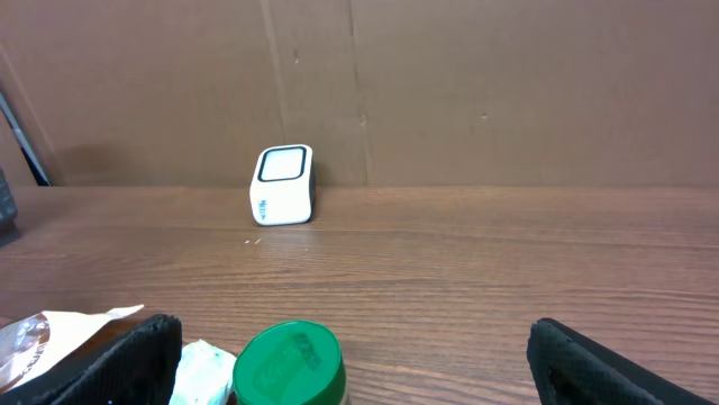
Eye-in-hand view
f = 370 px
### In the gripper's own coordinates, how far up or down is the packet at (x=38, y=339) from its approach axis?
Down 17.3 centimeters.

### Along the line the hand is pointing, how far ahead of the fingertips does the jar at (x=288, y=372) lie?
About 7.9 centimeters.

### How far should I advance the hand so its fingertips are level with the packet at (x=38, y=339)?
About 16.7 centimeters.

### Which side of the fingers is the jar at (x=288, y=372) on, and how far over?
Left 4.0 centimeters.

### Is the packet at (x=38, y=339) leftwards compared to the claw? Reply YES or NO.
YES.

